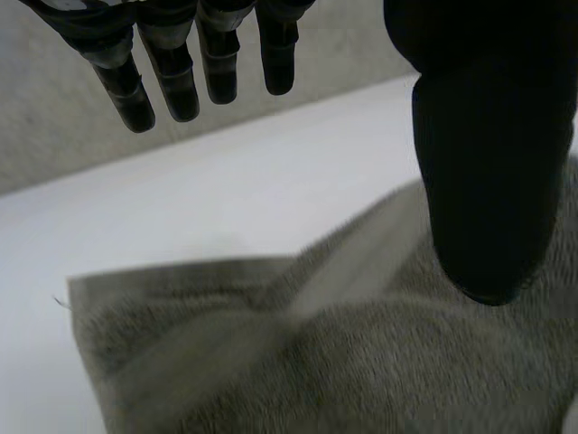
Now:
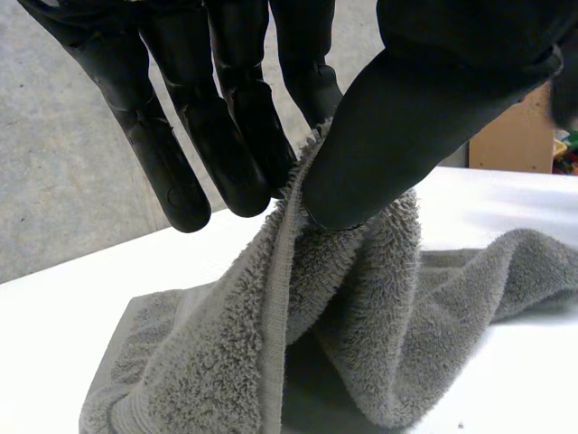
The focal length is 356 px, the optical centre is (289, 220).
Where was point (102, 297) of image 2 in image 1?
[125, 207]
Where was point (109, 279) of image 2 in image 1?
[131, 190]
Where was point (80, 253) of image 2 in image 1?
[97, 163]
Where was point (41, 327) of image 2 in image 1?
[59, 237]
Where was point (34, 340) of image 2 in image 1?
[52, 250]
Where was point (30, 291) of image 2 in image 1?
[44, 201]
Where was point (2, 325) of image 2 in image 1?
[16, 234]
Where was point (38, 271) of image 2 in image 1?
[52, 181]
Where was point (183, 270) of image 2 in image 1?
[215, 181]
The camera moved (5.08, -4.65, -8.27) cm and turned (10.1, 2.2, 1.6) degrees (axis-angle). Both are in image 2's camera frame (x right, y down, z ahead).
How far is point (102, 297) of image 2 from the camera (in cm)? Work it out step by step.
Match in image 1: (125, 207)
Lens distortion: small
Without the rotation = (125, 207) rotated by (-10.1, -2.2, -1.6) degrees = (107, 275)
Parallax in y = 275 − 297 = -22 px
Pixels from centre = 275 − 220 = 55 px
Depth = (focal length × move down − pixels from centre × move ahead) ÷ parallax = (356 × (-4.65) − 55 × (-8.27)) ÷ (-22) = (-1655.4 − (-454.85)) ÷ (-22) = -1200.55 ÷ (-22) = 54.6 cm
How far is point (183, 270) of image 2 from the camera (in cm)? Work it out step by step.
Match in image 1: (215, 181)
Lens distortion: small
Without the rotation = (215, 181) rotated by (-10.1, -2.2, -1.6) degrees = (201, 246)
Parallax in y = 246 − 270 = -24 px
Pixels from centre = 246 − 220 = 26 px
Depth = (focal length × move down − pixels from centre × move ahead) ÷ parallax = (356 × (-4.65) − 26 × (-8.27)) ÷ (-24) = (-1655.4 − (-215.02)) ÷ (-24) = -1440.38 ÷ (-24) = 60.0 cm
